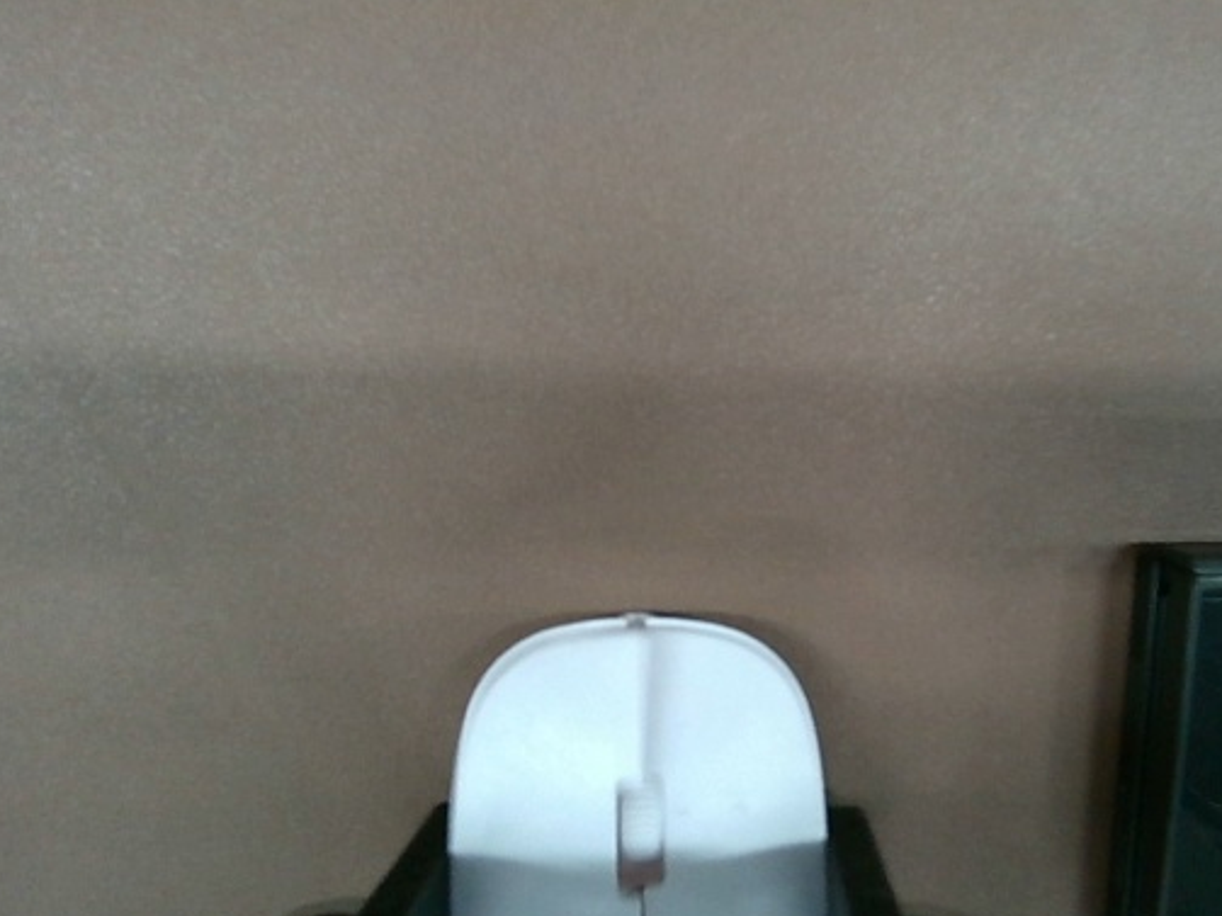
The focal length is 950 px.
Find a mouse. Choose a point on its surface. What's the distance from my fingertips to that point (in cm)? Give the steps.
Where the fingertips would meet: pixel (648, 888), depth: about 16.4 cm
Mouse: pixel (637, 837), depth: about 13.8 cm
Forward = object depth - fingertip depth = 13.8 - 16.4 = -2.6 cm
Right of the fingertips: about 0.0 cm
Down from the fingertips: about -1.8 cm
Total distance = sqrt(forward^2 + right^2 + down^2) = sqrt((-2.6)^2 + 0.0^2 + (-1.8)^2) = 3.2 cm
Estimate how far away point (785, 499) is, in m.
0.145
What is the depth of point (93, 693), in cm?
14.2
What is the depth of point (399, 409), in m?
0.138
